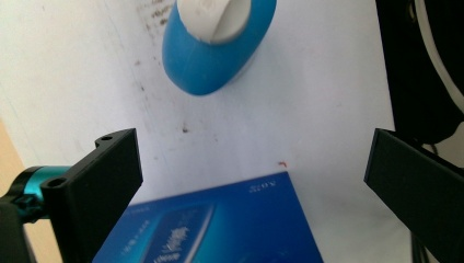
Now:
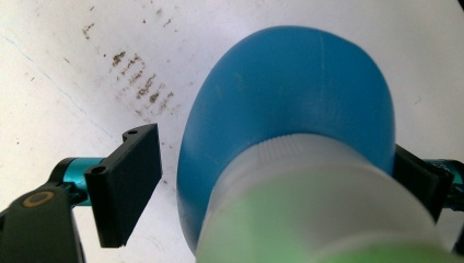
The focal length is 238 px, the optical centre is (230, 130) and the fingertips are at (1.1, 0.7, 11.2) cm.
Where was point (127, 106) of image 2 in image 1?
[142, 20]
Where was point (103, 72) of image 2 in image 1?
out of view
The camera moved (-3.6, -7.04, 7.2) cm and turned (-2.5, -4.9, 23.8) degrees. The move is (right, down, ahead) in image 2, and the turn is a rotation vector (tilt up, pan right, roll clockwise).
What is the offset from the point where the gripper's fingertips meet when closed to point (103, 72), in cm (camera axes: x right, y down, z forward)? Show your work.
In image 1: out of view, so can't triangulate
Estimated depth: about 21.4 cm
Right of the camera: about -11.6 cm
Down from the camera: about -5.3 cm
Offset = (right, down, depth) - fingertips = (-11.6, -5.3, 21.4) - (1.1, 0.7, 11.2) = (-12.7, -6.0, 10.2) cm
Would closing now pinch that exact spot? no
